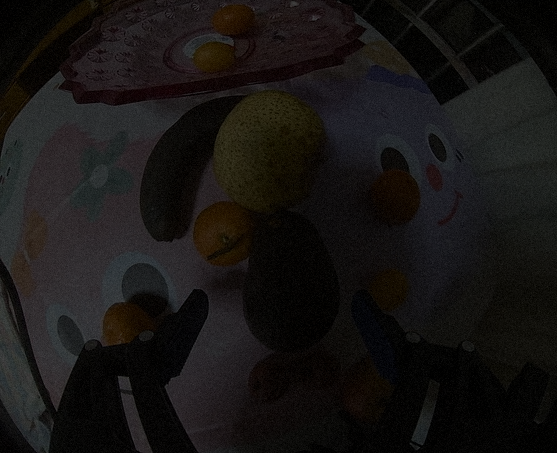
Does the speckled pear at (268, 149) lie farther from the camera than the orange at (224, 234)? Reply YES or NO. NO
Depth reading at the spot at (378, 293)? 146 mm
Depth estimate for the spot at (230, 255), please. 118 mm
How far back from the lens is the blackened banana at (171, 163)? 118 mm
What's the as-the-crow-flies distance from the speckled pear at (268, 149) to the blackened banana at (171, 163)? 68 mm
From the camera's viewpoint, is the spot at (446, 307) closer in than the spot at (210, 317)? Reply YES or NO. NO
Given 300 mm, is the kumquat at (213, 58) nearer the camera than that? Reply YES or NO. YES
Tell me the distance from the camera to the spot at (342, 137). 169 mm
